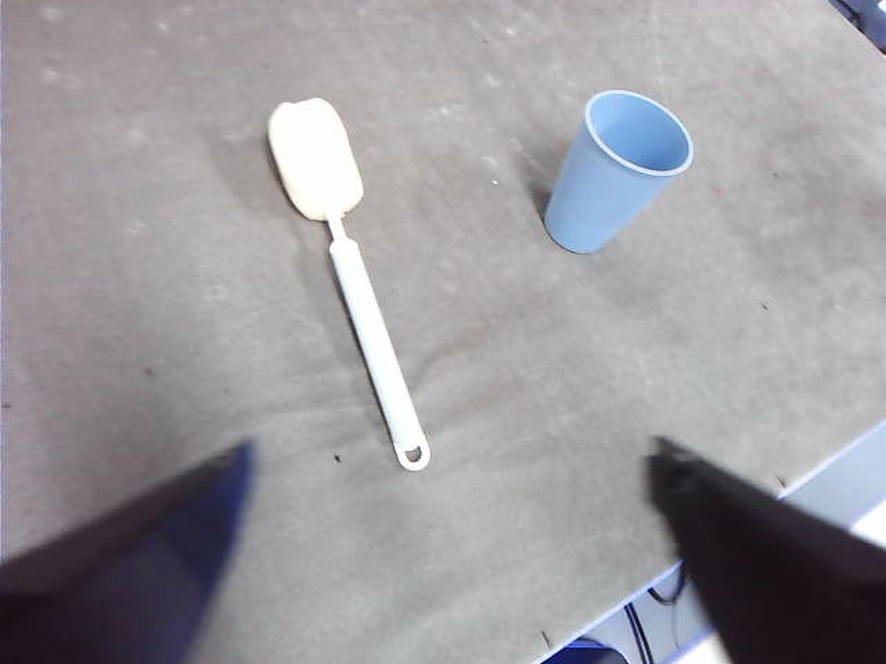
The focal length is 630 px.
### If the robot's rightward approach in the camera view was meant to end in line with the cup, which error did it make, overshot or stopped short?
stopped short

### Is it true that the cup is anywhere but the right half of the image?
no

